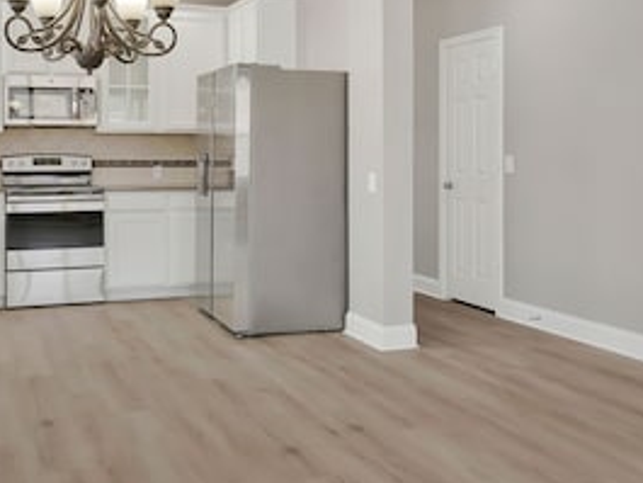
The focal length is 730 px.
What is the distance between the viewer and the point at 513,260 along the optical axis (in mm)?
5635

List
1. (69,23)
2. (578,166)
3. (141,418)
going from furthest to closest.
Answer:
(578,166) > (141,418) > (69,23)

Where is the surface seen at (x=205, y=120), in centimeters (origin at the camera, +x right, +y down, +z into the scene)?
(-89, -92, 541)

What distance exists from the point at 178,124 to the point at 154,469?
3.85m

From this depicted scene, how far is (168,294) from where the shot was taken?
6004 millimetres

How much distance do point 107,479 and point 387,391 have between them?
5.29 ft

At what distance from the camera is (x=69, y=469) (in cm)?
280

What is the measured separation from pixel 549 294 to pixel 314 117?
6.50 ft

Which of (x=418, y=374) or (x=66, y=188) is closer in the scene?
(x=418, y=374)

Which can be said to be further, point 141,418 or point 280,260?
point 280,260

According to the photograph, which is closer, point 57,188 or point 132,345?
point 132,345

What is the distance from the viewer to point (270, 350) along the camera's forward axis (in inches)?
182

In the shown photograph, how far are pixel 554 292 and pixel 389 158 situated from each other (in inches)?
60.5

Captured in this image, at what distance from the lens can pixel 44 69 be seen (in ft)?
18.5

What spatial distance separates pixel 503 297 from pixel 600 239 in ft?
3.26

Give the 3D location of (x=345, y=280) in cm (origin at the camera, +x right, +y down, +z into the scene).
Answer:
(13, 25, 518)

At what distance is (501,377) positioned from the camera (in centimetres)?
424

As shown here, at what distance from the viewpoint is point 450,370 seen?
14.2 ft

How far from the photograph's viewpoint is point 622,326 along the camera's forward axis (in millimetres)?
4851

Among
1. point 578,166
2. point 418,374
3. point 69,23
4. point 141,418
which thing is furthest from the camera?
point 578,166

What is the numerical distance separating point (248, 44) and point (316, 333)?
7.77ft

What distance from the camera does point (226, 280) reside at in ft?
16.8

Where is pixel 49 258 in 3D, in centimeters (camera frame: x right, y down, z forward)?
(-211, 14, 545)
